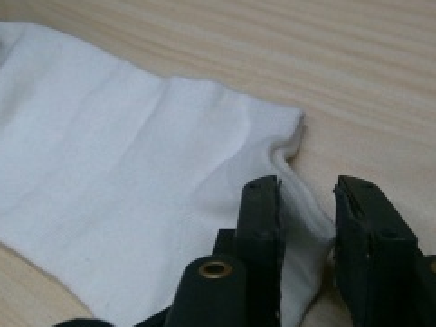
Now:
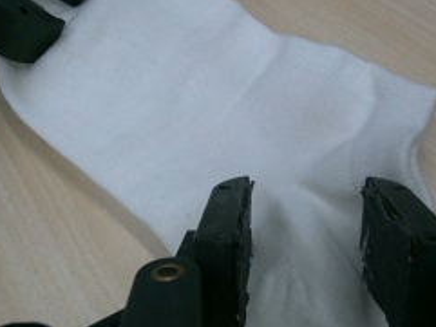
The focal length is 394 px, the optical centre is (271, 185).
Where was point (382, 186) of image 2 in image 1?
on the gripper
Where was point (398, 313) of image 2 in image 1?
on the gripper
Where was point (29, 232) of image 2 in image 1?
out of view
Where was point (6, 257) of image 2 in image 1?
out of view
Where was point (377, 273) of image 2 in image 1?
on the gripper
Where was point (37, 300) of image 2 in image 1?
out of view
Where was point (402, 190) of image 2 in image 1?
on the gripper
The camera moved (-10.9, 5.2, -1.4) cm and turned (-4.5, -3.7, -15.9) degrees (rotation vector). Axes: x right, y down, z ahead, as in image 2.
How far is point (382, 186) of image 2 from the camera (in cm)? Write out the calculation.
Match in image 1: it moves with the camera, so can't triangulate
Depth ≈ 8.9 cm
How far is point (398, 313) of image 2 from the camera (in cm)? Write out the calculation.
Match in image 1: it moves with the camera, so can't triangulate
Depth ≈ 7.4 cm
